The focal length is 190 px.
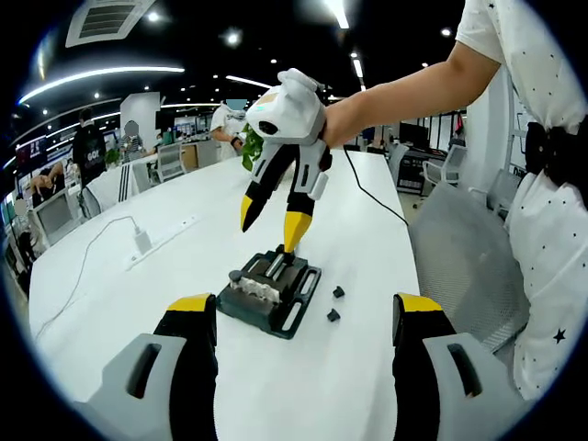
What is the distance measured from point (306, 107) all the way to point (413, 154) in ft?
9.680

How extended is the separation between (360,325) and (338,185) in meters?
0.663

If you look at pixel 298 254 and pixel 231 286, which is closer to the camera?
pixel 231 286

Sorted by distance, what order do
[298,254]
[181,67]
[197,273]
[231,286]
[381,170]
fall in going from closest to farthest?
1. [231,286]
2. [197,273]
3. [298,254]
4. [381,170]
5. [181,67]

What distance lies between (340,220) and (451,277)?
0.329 metres

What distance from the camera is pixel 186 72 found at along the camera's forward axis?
3330 mm

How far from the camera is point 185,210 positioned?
1.912 ft

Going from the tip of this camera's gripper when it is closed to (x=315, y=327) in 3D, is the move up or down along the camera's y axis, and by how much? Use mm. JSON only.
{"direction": "down", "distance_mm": 100}

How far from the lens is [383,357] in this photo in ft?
0.603

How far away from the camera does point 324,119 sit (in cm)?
21.3

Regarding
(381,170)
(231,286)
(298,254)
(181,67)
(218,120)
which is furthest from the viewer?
(181,67)

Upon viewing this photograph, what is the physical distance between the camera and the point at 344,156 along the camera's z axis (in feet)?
5.127

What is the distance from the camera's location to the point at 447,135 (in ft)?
12.135

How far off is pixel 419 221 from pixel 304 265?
33.3 cm

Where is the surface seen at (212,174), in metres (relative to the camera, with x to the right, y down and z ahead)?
(-0.524, -0.238, 1.046)

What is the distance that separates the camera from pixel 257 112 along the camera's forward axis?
180 mm

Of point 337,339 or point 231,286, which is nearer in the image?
point 337,339

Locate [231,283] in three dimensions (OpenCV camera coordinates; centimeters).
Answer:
(-9.7, 9.7, 24.8)

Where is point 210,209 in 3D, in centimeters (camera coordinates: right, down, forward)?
(-30.3, -1.8, 60.0)

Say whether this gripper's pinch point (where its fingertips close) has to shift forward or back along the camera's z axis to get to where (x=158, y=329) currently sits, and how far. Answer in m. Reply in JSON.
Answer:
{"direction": "back", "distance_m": 0.060}

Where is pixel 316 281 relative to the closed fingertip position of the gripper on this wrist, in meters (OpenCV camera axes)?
(0.022, 0.057, 0.204)

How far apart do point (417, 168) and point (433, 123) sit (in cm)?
353.2

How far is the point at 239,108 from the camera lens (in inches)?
64.01

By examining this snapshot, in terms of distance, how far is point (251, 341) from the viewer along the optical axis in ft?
0.701

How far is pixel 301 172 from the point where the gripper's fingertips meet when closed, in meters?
0.146

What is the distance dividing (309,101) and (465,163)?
2.661 metres

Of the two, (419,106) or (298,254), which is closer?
(419,106)
